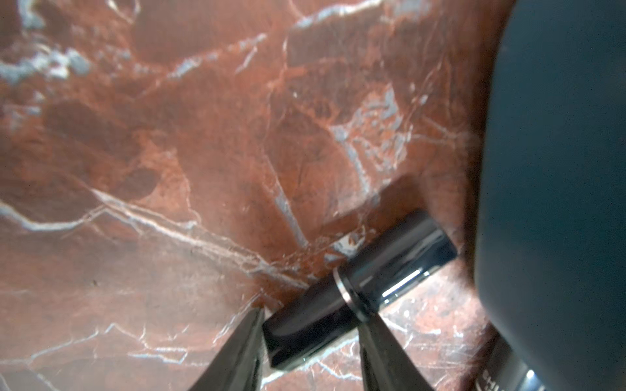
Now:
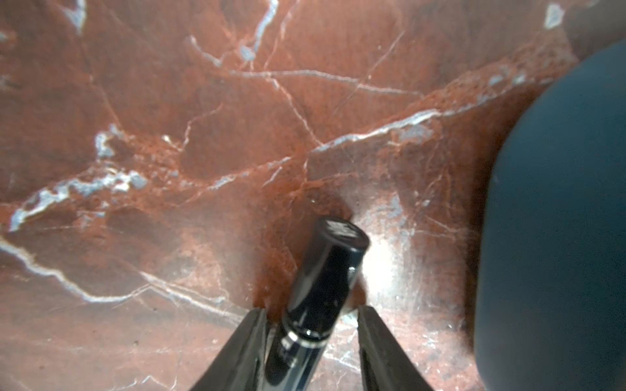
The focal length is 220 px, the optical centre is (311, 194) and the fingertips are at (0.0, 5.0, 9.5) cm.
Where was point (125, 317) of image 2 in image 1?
[77, 249]
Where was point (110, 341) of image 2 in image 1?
[62, 281]
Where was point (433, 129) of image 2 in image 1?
[431, 2]
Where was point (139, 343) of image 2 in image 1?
[97, 283]
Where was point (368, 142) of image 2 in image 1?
[358, 17]
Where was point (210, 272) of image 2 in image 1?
[177, 189]
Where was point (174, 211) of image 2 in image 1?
[129, 107]
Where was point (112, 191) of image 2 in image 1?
[47, 78]
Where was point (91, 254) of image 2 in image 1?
[27, 165]
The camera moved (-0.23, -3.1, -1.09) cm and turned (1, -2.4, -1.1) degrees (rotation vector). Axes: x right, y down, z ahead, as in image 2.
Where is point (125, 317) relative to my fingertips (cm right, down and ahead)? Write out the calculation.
Match in image 1: (77, 249)
Lens distortion: small
With the camera's turn undone = (77, 249) rotated by (-1, 2.4, 1.1) degrees = (94, 246)
Parallax in y = 246 - 317 = -71 px
Pixels from centre = 246 - 194 = 52 px
Depth = (focal length · move down - pixels from centre · move ahead) / parallax = (220 · (-3.1) - 52 · (-1.09)) / (-71) = (-682 - (-56.68)) / (-71) = -625.32 / (-71) = 8.8 cm
Right of the camera ≈ -7.5 cm
Down from the camera ≈ 4.6 cm
Offset = (right, down, depth) - fingertips = (-7.5, 4.6, 8.8) - (0.0, 5.0, 9.5) = (-7.5, -0.4, -0.7) cm
Would the fingertips close on that exact spot? no
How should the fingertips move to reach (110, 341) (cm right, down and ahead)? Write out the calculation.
Match in image 1: (62, 281)
Lens distortion: small
With the camera's turn undone = (62, 281) rotated by (-1, 2.4, 1.1) degrees = (79, 277)
Parallax in y = 277 - 341 = -64 px
Pixels from centre = 277 - 194 = 83 px
Depth = (focal length · move down - pixels from centre · move ahead) / parallax = (220 · (-3.1) - 83 · (-1.09)) / (-64) = (-682 - (-90.47)) / (-64) = -591.53 / (-64) = 9.2 cm
Right of the camera ≈ -8.5 cm
Down from the camera ≈ 5.8 cm
Offset = (right, down, depth) - fingertips = (-8.5, 5.8, 9.2) - (0.0, 5.0, 9.5) = (-8.5, 0.8, -0.3) cm
Would the fingertips close on that exact spot? no
